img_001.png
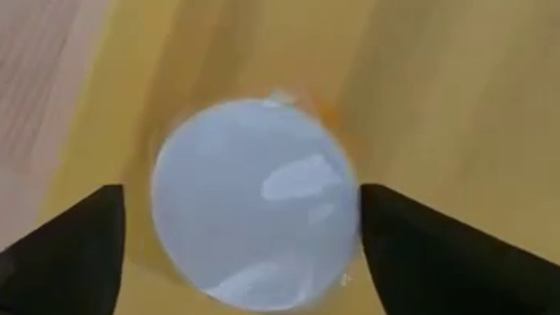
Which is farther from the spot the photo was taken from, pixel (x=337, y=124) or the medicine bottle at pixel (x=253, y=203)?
pixel (x=337, y=124)
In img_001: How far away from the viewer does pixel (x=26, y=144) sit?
around 168 mm
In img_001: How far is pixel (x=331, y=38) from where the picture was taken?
around 173 mm
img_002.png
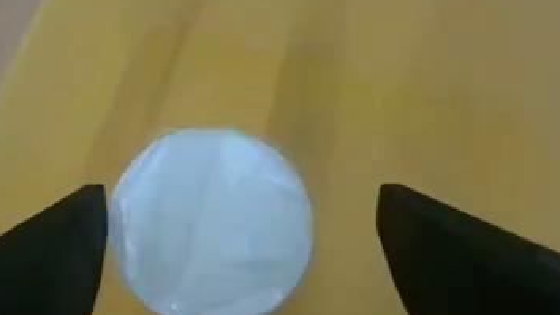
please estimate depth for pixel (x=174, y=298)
around 107 mm
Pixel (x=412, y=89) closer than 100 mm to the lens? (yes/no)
no
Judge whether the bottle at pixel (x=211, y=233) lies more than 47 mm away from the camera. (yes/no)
yes
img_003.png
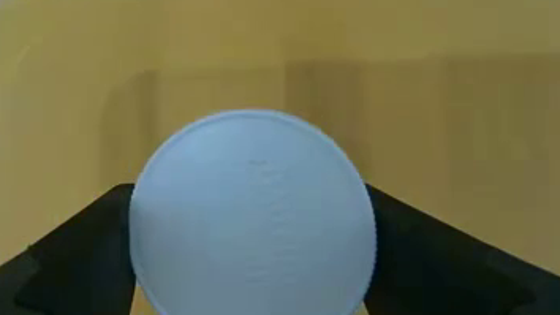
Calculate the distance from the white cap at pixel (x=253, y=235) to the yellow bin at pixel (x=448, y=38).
around 101 mm
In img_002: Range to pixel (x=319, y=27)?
around 220 mm
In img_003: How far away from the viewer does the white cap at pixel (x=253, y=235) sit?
around 92 mm
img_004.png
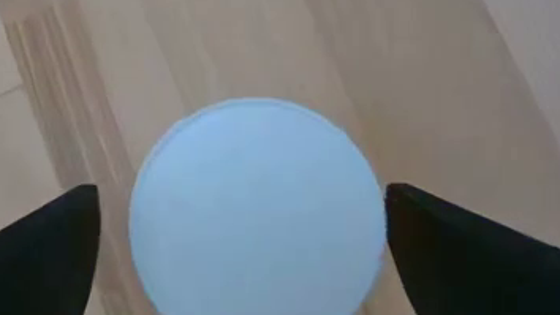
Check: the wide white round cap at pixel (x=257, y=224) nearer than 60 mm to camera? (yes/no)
no
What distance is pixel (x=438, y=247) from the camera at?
around 93 mm
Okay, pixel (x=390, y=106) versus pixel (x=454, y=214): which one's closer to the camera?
pixel (x=454, y=214)
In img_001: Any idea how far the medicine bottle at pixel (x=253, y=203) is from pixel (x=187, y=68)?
around 84 mm
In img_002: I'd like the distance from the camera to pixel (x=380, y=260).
around 190 mm
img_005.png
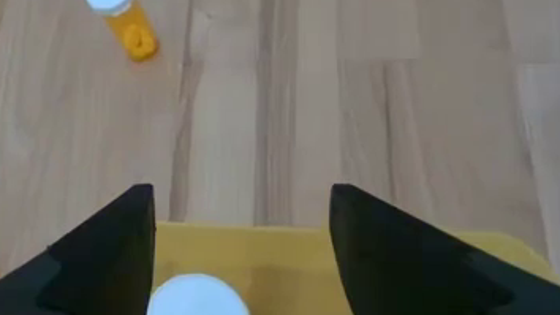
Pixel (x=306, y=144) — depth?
around 290 mm
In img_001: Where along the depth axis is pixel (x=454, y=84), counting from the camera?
around 183 mm
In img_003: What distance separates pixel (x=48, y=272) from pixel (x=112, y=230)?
around 18 mm
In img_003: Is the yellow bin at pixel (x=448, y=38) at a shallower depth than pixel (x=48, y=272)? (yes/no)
no
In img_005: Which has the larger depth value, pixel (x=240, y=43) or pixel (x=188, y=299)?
pixel (x=240, y=43)
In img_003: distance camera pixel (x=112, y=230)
around 82 mm
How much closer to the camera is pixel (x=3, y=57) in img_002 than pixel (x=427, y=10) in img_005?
121 mm
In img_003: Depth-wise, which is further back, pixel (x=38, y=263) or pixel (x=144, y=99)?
pixel (x=144, y=99)
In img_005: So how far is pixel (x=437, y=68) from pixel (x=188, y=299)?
around 189 mm
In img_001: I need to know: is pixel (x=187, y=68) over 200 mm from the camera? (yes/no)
no
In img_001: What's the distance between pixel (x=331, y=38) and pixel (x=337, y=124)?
around 29 mm
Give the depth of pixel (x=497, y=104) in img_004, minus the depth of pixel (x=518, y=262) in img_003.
76 mm
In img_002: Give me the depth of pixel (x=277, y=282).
around 113 mm
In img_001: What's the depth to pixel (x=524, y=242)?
around 199 mm
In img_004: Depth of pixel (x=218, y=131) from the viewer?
around 88 mm
